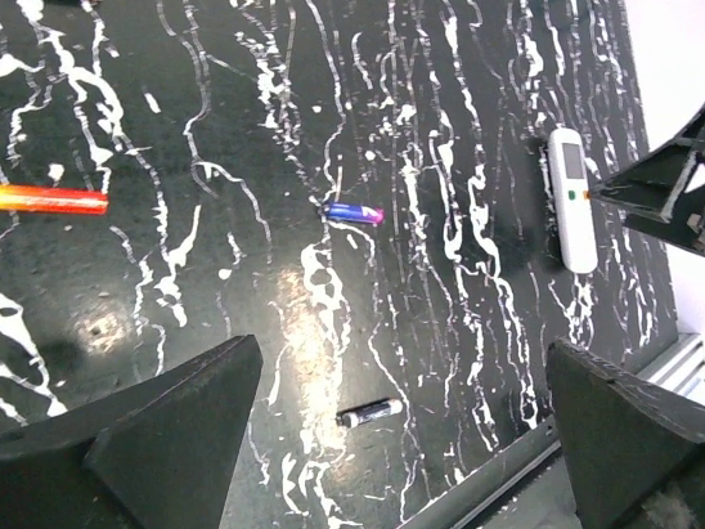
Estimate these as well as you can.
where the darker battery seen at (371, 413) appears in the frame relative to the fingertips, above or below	below
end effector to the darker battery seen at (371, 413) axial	6 centimeters
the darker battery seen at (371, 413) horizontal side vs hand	left
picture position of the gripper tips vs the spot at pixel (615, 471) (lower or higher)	higher
